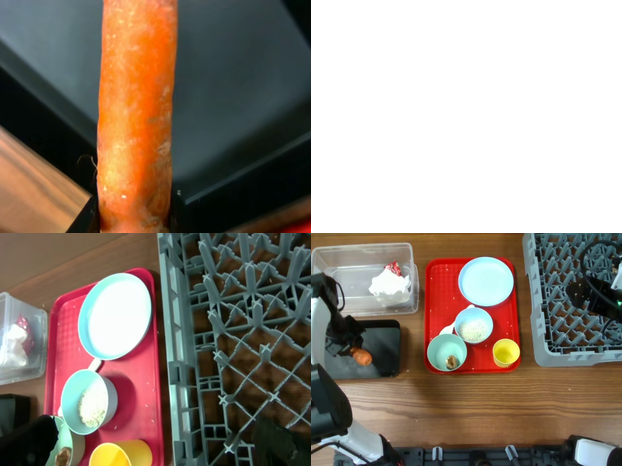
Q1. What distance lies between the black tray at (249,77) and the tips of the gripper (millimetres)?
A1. Roughly 122 mm

